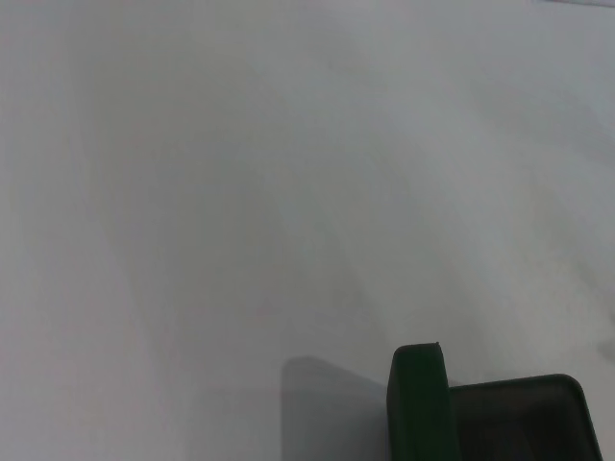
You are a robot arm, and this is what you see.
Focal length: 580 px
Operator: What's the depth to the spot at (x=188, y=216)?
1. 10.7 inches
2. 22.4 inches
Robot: 1
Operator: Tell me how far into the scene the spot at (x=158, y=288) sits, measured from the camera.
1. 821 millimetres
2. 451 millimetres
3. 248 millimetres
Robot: 3
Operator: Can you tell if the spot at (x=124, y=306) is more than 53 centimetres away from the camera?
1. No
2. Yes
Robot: 1
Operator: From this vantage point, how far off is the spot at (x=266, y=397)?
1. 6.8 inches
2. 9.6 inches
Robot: 2
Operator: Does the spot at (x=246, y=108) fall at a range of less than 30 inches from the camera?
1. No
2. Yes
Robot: 2
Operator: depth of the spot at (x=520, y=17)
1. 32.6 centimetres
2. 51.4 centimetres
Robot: 2
